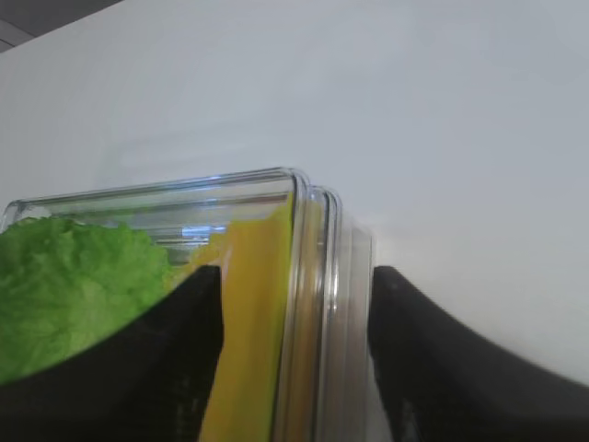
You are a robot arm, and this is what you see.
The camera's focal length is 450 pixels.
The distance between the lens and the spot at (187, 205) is 22.4 cm.
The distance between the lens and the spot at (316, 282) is 16.0 cm.
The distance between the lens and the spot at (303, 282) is 15.1 cm.
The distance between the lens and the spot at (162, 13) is 35.2 cm.
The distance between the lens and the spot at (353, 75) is 24.2 cm.
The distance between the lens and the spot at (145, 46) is 35.1 cm.
